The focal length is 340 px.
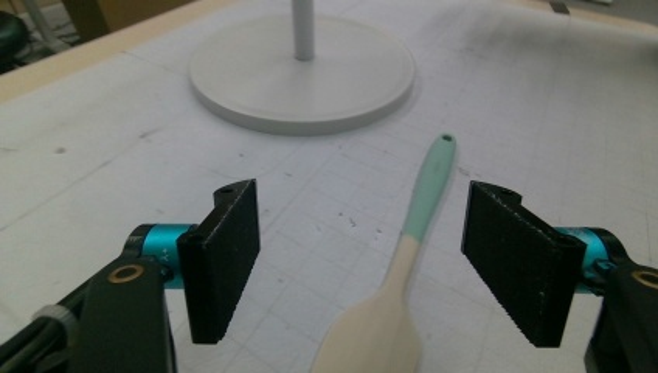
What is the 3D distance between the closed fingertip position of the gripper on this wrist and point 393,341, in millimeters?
80

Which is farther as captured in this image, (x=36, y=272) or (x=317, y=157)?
(x=317, y=157)

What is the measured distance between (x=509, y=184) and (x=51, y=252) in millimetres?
281

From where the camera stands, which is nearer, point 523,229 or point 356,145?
point 523,229

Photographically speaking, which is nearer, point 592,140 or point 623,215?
point 623,215

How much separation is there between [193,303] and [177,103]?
0.247m

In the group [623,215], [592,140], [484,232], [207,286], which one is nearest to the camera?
[207,286]

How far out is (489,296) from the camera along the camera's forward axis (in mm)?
174

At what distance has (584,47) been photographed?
38.5 cm

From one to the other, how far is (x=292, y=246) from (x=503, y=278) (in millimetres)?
123

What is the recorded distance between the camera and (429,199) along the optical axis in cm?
21.6

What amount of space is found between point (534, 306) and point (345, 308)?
0.345 ft

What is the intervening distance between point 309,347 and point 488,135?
0.209 m

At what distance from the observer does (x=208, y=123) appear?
0.262 meters

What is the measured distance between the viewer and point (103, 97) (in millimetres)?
281

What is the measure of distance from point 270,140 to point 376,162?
0.080 metres

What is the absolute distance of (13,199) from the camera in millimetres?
204

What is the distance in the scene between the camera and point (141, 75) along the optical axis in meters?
0.307

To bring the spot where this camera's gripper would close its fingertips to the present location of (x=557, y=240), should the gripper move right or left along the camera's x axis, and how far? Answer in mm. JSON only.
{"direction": "right", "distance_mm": 39}

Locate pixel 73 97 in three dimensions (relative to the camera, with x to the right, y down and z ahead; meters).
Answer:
(-0.214, -0.075, 0.279)

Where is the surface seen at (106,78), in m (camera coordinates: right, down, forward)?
(-0.201, -0.097, 0.301)

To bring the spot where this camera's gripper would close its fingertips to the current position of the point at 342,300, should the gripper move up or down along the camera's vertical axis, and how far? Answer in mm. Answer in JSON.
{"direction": "down", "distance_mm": 50}

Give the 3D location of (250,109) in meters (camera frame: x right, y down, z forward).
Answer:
(-0.060, -0.059, 0.257)

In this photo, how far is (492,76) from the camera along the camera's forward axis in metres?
0.331

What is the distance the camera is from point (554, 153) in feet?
0.837

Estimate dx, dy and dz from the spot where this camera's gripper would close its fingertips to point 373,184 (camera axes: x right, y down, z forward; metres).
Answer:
(0.020, -0.009, 0.112)

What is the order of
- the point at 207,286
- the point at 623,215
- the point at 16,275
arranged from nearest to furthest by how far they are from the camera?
the point at 207,286 → the point at 16,275 → the point at 623,215
